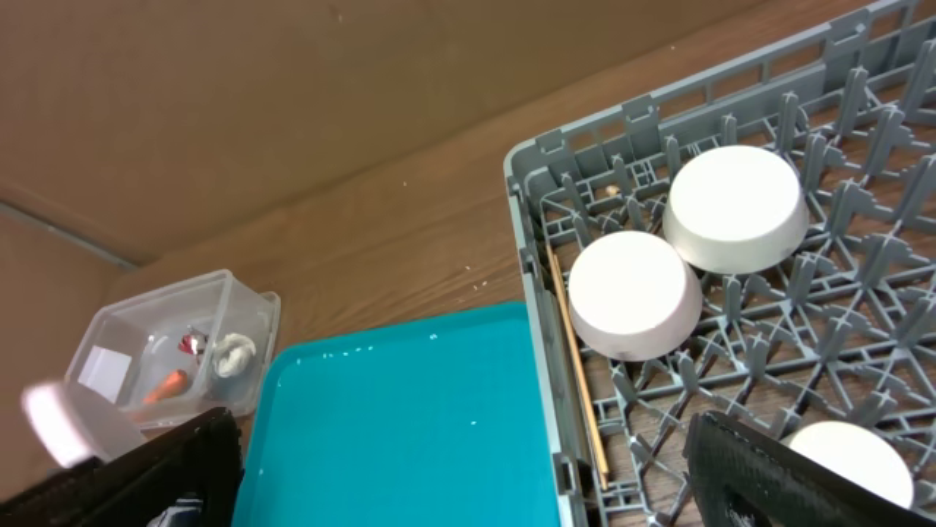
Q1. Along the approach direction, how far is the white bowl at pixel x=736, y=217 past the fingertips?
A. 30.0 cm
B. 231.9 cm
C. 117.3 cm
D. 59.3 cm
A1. A. 30.0 cm

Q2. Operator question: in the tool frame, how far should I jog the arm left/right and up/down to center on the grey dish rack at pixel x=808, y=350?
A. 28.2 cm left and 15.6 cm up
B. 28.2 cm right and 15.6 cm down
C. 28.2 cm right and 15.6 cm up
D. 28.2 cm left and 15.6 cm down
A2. B. 28.2 cm right and 15.6 cm down

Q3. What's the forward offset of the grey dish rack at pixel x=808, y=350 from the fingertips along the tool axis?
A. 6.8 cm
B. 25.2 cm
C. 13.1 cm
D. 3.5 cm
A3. B. 25.2 cm

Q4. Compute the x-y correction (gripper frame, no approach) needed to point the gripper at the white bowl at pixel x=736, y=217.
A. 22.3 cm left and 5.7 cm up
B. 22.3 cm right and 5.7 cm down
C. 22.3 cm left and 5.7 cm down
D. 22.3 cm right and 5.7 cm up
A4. B. 22.3 cm right and 5.7 cm down

